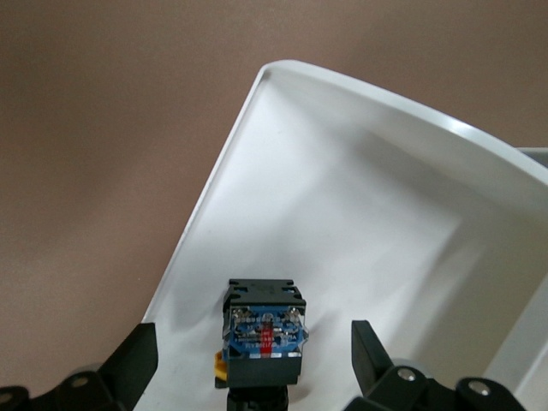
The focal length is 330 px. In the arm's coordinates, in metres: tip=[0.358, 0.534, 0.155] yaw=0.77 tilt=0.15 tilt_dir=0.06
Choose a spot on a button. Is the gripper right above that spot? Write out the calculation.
Button: at (263, 335)
Going straight down, the gripper lands at: (254, 327)
Gap right in the picture ≈ 0.003 m
Gap up in the picture ≈ 0.011 m (as if seen from straight overhead; perspective puts the point's pixel below the landing spot)
Picture right, in the arm's axes = (cos(yaw), sin(yaw)) = (cos(0.77), sin(0.77)) = (0.718, 0.696)
Picture up, in the arm's axes = (-sin(yaw), cos(yaw)) = (-0.696, 0.718)
Move = gap right × picture right + gap up × picture up = 0.003 × (0.718, 0.696) + 0.011 × (-0.696, 0.718) = (-0.006, 0.010) m
Goal = tip + move = (0.358, 0.534) + (-0.006, 0.010) = (0.352, 0.544) m
Length of the move = √((-0.006)² + 0.010²) = 0.012 m
Lined up (within 0.02 m)? 0.012 < 0.02, so yes
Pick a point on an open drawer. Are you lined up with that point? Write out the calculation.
Open drawer: at (360, 214)
Going straight down, the gripper lands at: (254, 327)
Gap right in the picture ≈ 0.056 m
Gap up in the picture ≈ 0.053 m
Picture right, in the arm's axes = (cos(yaw), sin(yaw)) = (cos(0.77), sin(0.77)) = (0.718, 0.696)
Picture up, in the arm's axes = (-sin(yaw), cos(yaw)) = (-0.696, 0.718)
Move = gap right × picture right + gap up × picture up = 0.056 × (0.718, 0.696) + 0.053 × (-0.696, 0.718) = (0.003, 0.077) m
Goal = tip + move = (0.358, 0.534) + (0.003, 0.077) = (0.361, 0.611) m
Length of the move = √(0.003² + 0.077²) = 0.077 m
Lined up (within 0.02 m)? 0.077 ≥ 0.02, so no
